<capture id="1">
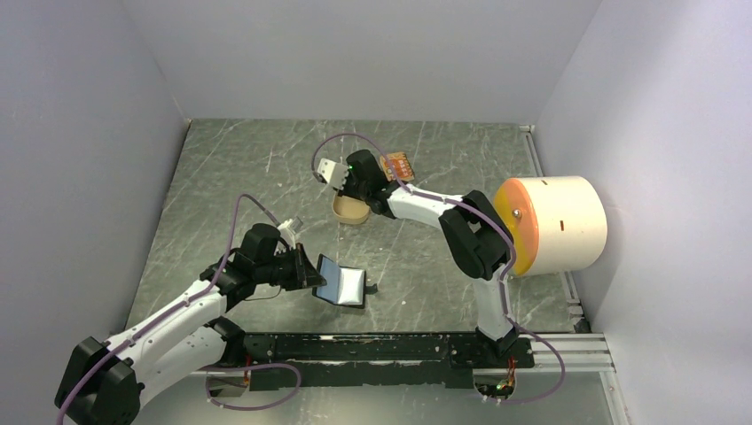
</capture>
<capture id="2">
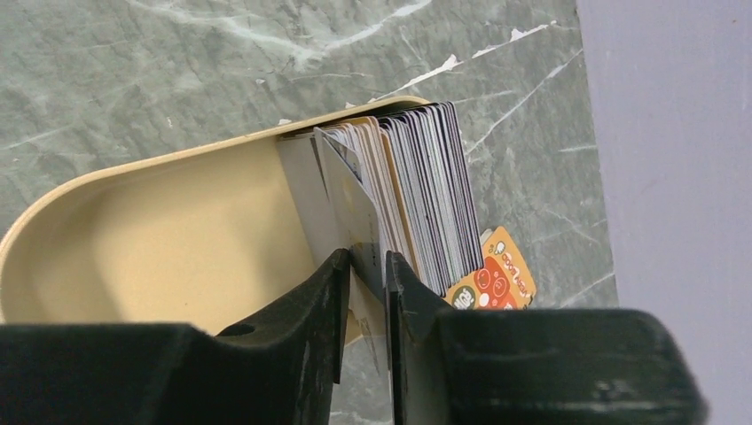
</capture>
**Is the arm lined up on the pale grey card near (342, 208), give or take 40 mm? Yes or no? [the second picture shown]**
yes

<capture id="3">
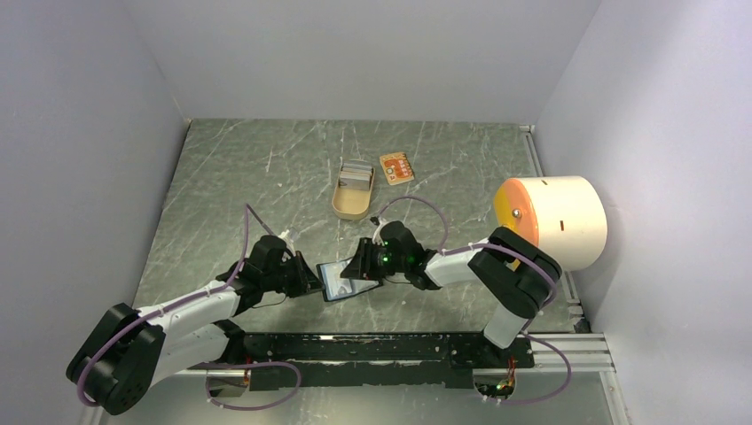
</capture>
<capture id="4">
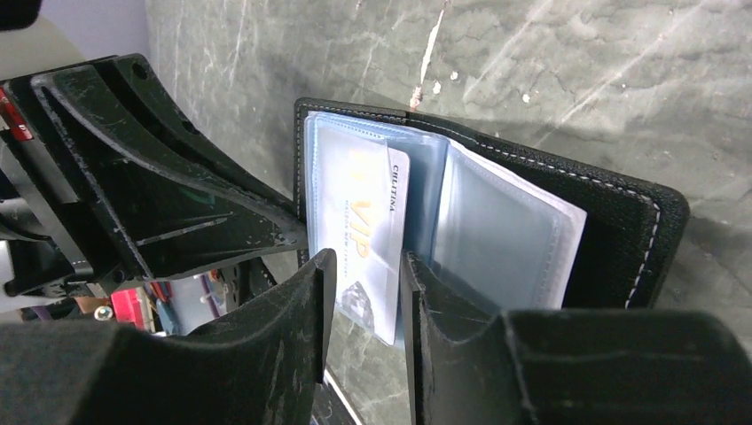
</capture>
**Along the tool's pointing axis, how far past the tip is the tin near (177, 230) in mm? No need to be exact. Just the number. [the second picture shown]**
17

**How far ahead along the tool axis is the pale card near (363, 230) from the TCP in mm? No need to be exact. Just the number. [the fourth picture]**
16

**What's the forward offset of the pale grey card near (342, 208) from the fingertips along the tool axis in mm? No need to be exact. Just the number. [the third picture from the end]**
11

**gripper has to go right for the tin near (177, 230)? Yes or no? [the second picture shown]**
no

